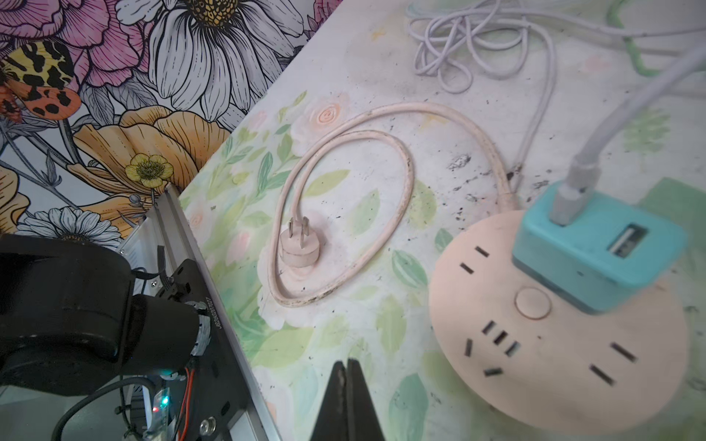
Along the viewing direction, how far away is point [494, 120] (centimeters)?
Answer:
Looks like 20.6 cm.
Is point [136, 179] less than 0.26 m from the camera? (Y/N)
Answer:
N
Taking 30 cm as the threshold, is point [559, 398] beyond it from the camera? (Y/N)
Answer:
N
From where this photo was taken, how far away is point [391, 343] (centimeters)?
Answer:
I'd estimate 17.4 cm.
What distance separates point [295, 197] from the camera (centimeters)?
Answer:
Estimated at 27.4 cm.
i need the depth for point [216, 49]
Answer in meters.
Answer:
Approximately 0.408 m.
